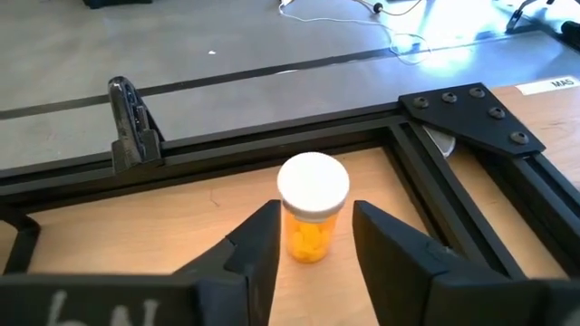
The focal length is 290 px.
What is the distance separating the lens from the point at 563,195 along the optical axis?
0.154 metres

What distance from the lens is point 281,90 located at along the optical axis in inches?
57.32

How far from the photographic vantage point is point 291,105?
54.72 inches

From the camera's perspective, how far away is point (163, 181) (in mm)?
175

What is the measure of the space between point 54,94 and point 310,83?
4.211ft

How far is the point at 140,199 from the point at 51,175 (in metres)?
0.049

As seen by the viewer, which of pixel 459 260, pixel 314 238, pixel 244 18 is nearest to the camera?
pixel 459 260

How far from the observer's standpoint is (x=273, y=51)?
167.2 cm

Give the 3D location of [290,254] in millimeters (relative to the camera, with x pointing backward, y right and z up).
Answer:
(-151, 1, -48)

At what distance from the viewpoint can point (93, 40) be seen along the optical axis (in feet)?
5.797

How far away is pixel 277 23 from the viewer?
186.3cm

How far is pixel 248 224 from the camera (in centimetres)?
8.0

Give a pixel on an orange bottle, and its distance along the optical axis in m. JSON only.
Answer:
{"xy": [312, 207], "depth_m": 0.100}

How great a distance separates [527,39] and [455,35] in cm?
45.3

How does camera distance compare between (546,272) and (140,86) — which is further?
(140,86)

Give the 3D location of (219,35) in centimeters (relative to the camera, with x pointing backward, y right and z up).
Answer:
(-178.2, -42.2, 77.1)

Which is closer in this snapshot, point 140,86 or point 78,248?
point 78,248

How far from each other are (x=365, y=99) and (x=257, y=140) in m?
1.343

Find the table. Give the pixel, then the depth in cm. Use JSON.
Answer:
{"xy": [163, 226], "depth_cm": 16.3}
